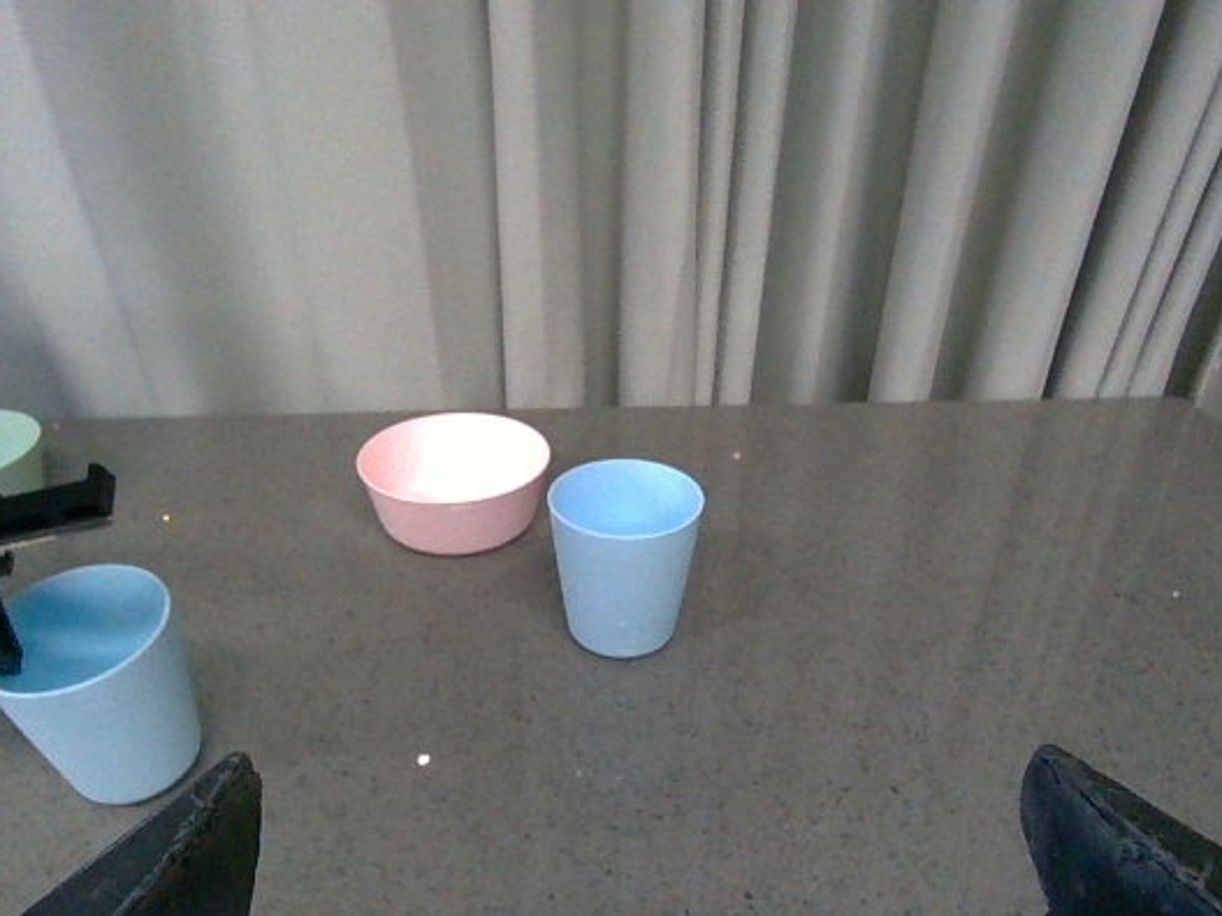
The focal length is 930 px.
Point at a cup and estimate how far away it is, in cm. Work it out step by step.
Pixel: (624, 515)
Endpoints: (626, 460), (626, 657)
Apparent size = 657 - 460 = 197 px
True size: about 10.4 cm
Depth = focal length * true size / apparent size = 930 * 10.4 / 197 = 49.1 cm
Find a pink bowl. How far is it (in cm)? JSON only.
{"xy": [451, 481], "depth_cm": 62.5}
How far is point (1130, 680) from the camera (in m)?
0.456
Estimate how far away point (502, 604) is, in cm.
51.5
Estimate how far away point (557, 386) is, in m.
0.726
